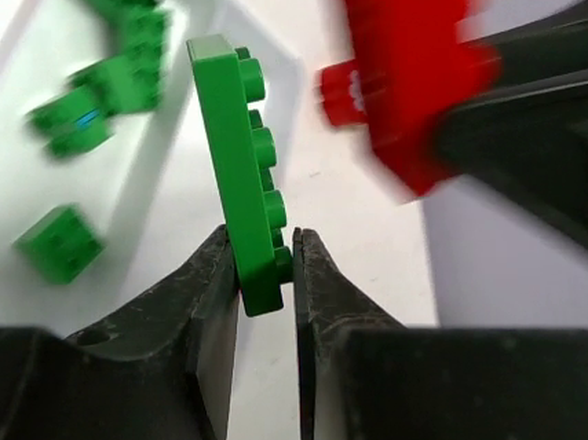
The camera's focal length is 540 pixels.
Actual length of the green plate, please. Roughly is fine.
I'd guess 7cm.

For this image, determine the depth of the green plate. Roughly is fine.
12cm from the camera.

